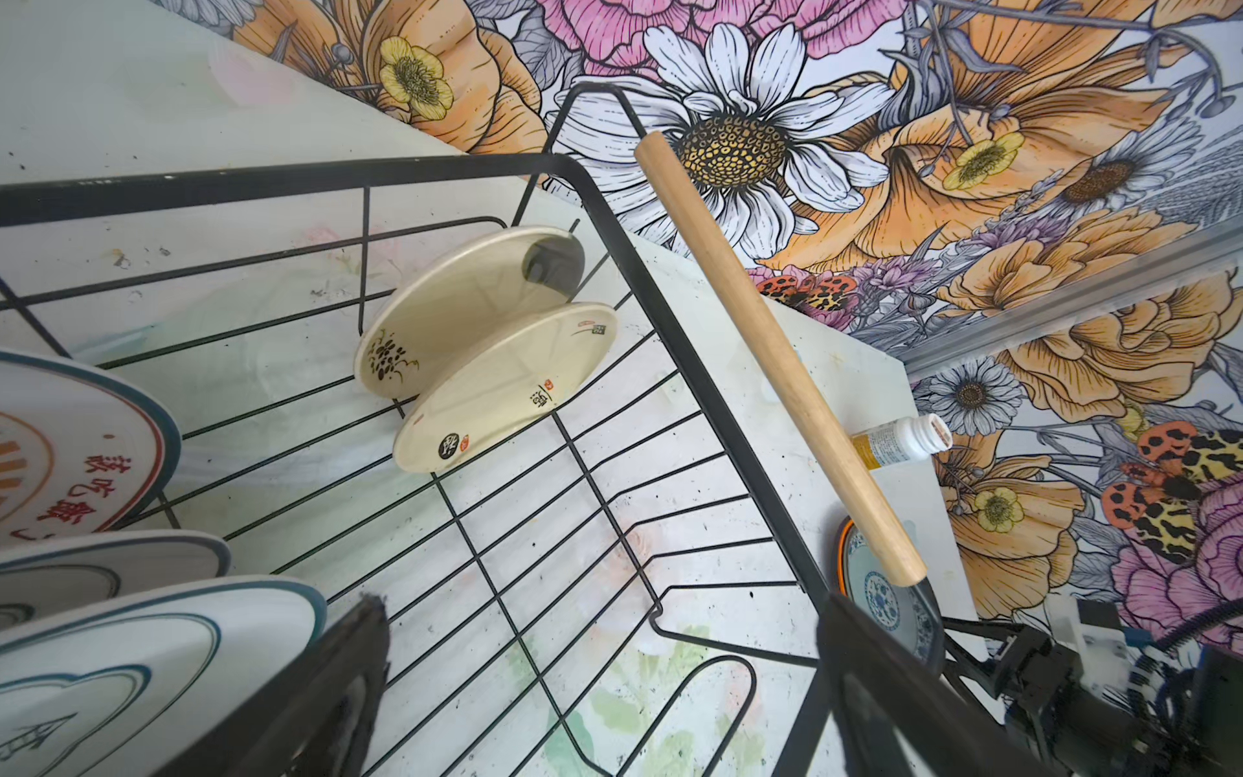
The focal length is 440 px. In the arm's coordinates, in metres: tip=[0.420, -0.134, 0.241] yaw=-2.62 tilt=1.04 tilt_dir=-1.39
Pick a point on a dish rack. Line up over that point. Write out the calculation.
Dish rack: pixel (520, 719)
Where the gripper would land: (416, 624)
Gap right in the image ≈ 0.072 m
Gap up in the image ≈ -0.049 m
Image right, in the arm's axes = (cos(yaw), sin(yaw)) = (cos(-2.62), sin(-2.62)) = (-0.867, -0.498)
Image up, in the arm's axes = (-sin(yaw), cos(yaw)) = (0.498, -0.867)
Move = gap right × image right + gap up × image up = 0.072 × (-0.867, -0.498) + (-0.049) × (0.498, -0.867) = (-0.087, 0.007) m
Goal = tip + move = (0.420, -0.134) + (-0.087, 0.007) = (0.333, -0.127) m
Distance to move = √((-0.087)² + 0.007²) = 0.087 m
Lined up before moving (within 0.02 m)? 0.087 ≥ 0.02, so no
